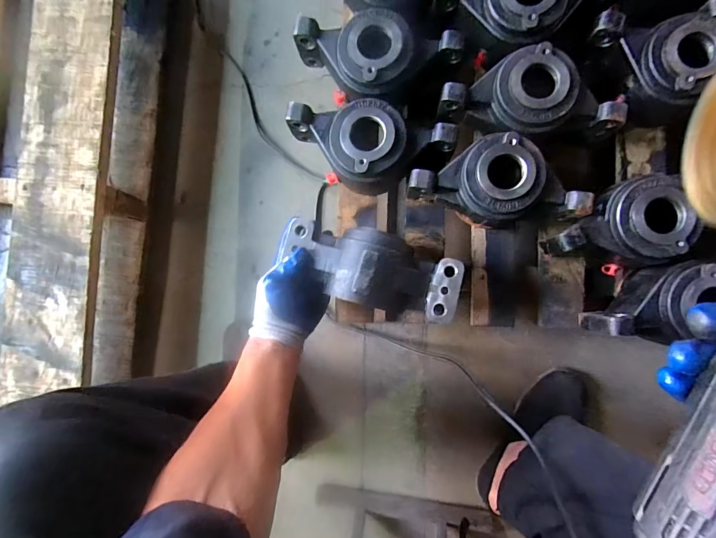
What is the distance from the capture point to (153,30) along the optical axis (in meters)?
0.754

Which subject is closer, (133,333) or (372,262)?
(372,262)

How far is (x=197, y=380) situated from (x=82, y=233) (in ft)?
1.072

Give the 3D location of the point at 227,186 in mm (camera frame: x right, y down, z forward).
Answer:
(-241, -152, 733)

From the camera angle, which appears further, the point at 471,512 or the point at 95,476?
the point at 471,512

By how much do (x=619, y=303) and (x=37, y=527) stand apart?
25.55 inches

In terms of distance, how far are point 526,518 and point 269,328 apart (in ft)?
1.459

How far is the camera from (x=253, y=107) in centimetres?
74.3

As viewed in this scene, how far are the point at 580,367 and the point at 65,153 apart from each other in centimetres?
91.1

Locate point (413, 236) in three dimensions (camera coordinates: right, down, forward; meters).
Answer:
(0.084, -0.049, 0.589)

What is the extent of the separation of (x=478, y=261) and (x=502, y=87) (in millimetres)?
234

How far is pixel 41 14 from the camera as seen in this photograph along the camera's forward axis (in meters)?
0.643

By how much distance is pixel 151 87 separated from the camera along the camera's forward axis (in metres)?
0.747

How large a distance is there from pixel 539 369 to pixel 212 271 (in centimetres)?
59.5

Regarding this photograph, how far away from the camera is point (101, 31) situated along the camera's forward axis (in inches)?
25.22

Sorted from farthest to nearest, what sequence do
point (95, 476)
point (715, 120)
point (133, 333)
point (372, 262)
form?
point (133, 333), point (372, 262), point (95, 476), point (715, 120)

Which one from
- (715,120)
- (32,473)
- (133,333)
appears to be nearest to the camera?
(715,120)

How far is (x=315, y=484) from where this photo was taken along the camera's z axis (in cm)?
67.9

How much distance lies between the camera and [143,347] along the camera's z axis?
722 millimetres

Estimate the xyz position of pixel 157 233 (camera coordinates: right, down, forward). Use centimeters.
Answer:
(-37.3, -6.5, 73.5)

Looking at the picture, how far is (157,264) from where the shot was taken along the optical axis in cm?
73.7

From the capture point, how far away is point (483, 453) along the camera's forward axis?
0.658 metres

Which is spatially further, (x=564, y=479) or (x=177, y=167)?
(x=177, y=167)
